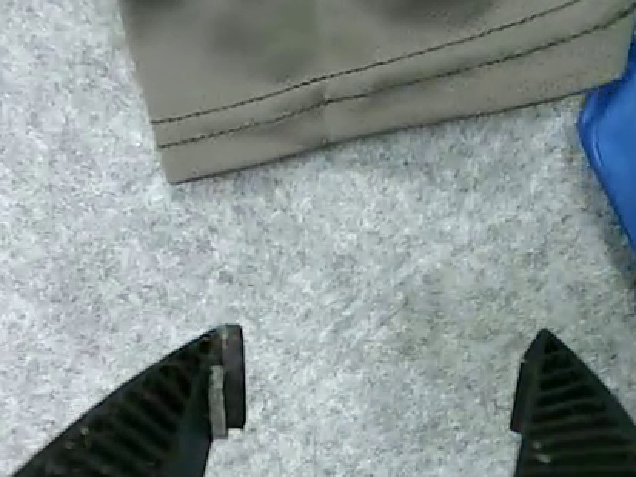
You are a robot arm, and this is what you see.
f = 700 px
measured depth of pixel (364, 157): 20.2 centimeters
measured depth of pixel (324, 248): 20.7 centimeters
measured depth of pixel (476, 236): 20.8 centimeters
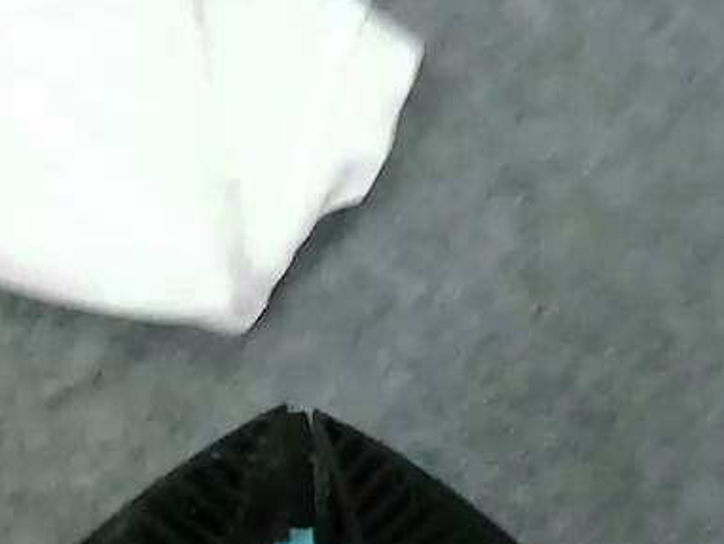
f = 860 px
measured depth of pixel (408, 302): 27.2 centimeters
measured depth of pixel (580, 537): 30.7 centimeters
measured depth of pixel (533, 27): 27.5 centimeters
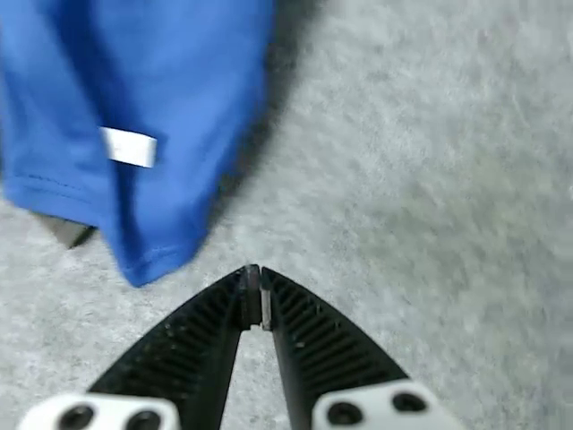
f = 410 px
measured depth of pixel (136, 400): 7.4 centimeters
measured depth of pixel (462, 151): 20.1 centimeters
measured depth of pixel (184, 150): 17.2 centimeters
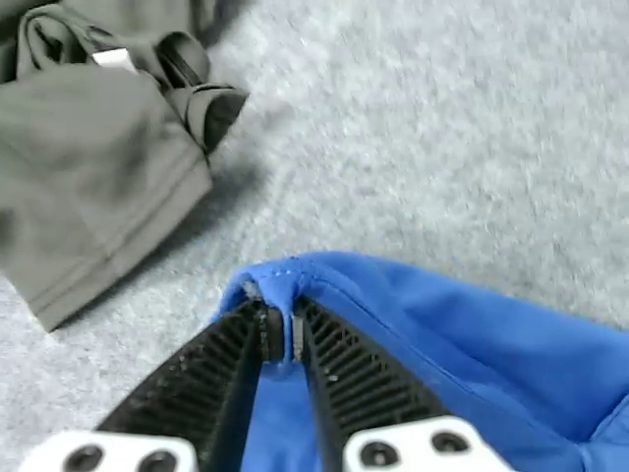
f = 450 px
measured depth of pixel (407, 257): 24.2 centimeters
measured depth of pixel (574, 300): 24.1 centimeters
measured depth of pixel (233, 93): 20.7 centimeters
